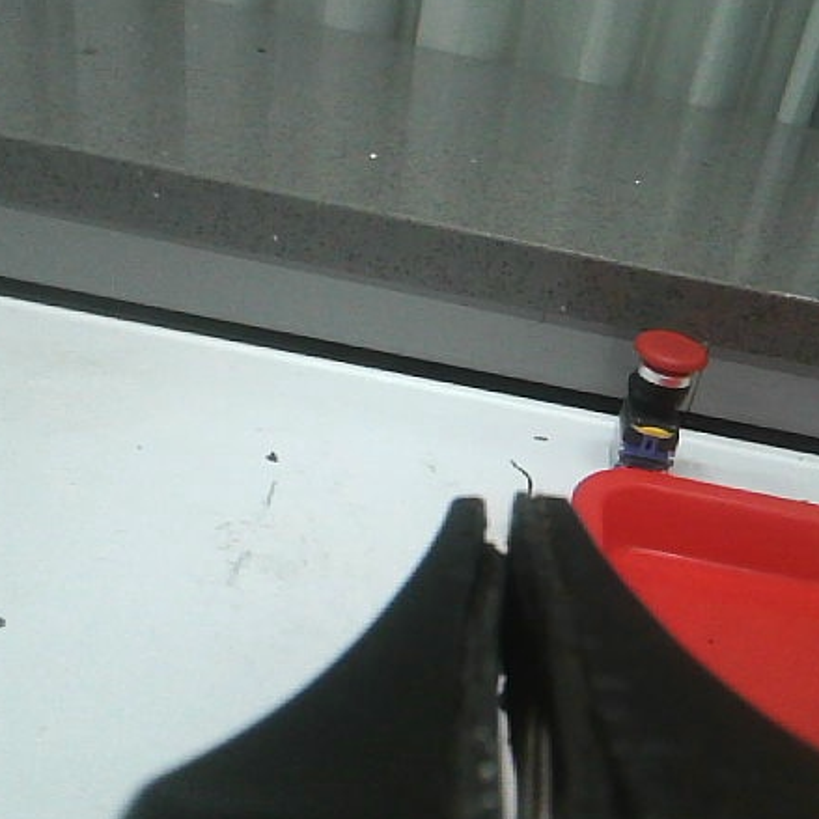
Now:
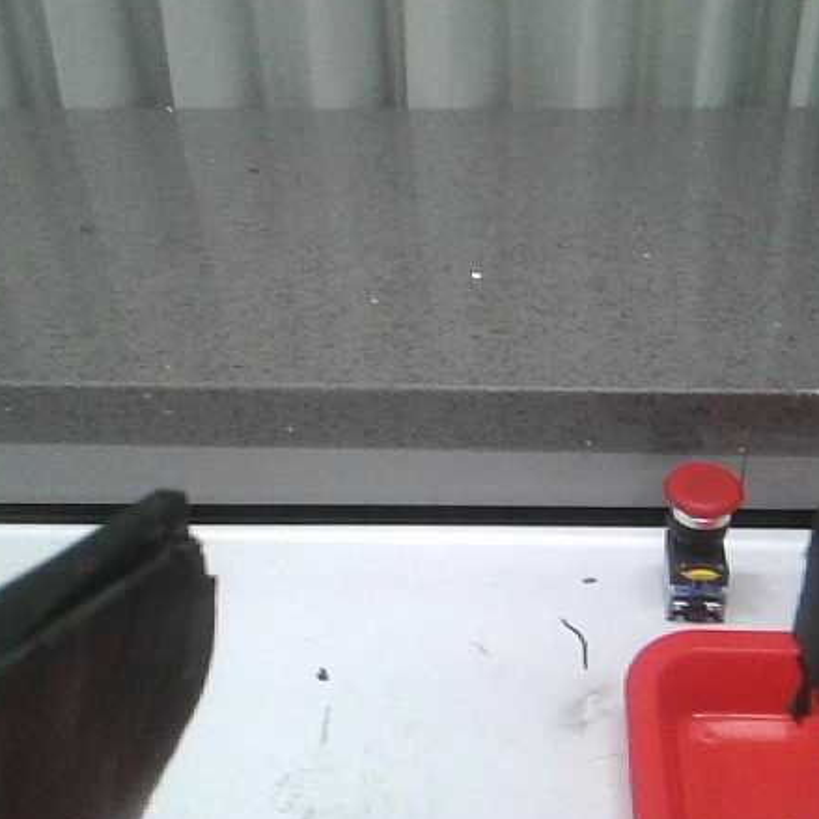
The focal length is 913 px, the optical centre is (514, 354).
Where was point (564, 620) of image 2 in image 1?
[513, 462]
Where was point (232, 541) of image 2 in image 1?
[194, 345]
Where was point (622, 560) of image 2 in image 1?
[575, 430]
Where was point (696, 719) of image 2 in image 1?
[634, 550]
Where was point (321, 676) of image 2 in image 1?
[271, 458]
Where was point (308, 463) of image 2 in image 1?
[285, 280]
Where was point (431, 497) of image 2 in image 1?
[398, 341]
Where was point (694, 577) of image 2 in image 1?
[647, 433]
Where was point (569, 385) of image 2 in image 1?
[558, 246]
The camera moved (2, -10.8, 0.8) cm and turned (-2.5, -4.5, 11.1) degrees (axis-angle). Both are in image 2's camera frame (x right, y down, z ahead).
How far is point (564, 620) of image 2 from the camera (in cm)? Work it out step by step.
Same point in image 1: (513, 462)
Lens distortion: small
Corrected for the turn = (513, 462) rotated by (2.5, 4.5, -11.1) degrees = (601, 414)
Shift in y = 414 - 620 = -206 px
Pixels from centre = 414 - 354 = 60 px
Depth = (focal length * move down - pixels from centre * move ahead) / shift = (913 * (-10.8) - 60 * 0.8) / (-206) = (-9860.4 - 48) / (-206) = -9908.4 / (-206) = 48.1 cm
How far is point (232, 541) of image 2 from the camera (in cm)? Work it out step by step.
Same point in image 1: (194, 345)
Lens distortion: small
Corrected for the turn = (194, 345) rotated by (2.5, 4.5, -11.1) degrees = (272, 360)
Shift in y = 360 - 541 = -181 px
Pixels from centre = 360 - 354 = 6 px
Depth = (focal length * move down - pixels from centre * move ahead) / shift = (913 * (-10.8) - 6 * 0.8) / (-181) = (-9860.4 - 4.8) / (-181) = -9865.2 / (-181) = 54.5 cm
